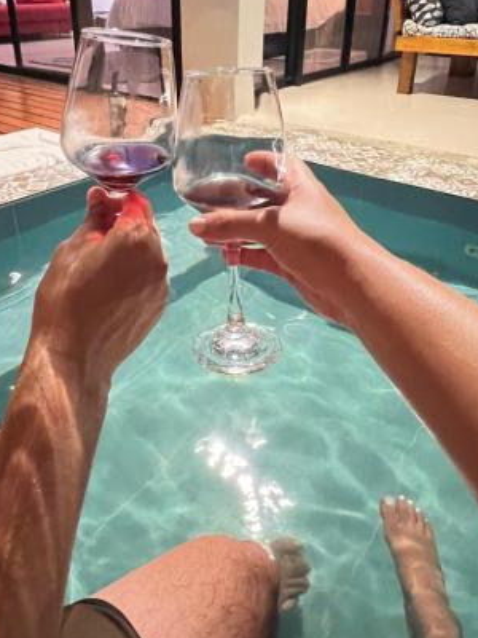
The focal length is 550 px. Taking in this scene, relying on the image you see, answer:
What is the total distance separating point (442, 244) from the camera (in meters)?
2.23

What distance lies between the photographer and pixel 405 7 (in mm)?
4292

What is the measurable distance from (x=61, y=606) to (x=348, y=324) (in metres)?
0.45

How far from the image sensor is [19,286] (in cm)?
195

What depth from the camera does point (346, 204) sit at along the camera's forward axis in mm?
2427

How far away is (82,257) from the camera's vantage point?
0.52 m

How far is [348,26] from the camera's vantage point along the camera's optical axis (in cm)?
509

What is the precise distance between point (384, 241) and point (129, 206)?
1850 millimetres

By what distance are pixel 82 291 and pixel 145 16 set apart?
6.44 meters

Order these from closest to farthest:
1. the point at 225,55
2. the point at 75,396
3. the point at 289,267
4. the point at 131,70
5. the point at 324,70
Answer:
the point at 75,396 < the point at 131,70 < the point at 289,267 < the point at 225,55 < the point at 324,70

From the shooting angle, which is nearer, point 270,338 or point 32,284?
point 270,338

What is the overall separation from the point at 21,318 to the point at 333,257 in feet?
4.52

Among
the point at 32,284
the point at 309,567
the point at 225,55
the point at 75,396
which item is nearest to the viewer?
the point at 75,396

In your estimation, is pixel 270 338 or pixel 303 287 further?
pixel 270 338

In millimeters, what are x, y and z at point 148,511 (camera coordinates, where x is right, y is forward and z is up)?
(-209, 1341, -418)

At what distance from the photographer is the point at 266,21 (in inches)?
185

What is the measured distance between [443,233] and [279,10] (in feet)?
11.3

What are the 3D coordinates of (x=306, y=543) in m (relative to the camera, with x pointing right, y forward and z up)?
(0.14, 1.29, -0.46)

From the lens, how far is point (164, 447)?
1.48 m

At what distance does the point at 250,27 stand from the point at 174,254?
2.03 metres

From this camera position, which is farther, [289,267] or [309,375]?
[309,375]

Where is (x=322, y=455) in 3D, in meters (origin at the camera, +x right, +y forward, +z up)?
(0.20, 1.47, -0.32)

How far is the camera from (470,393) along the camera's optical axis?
1.74ft
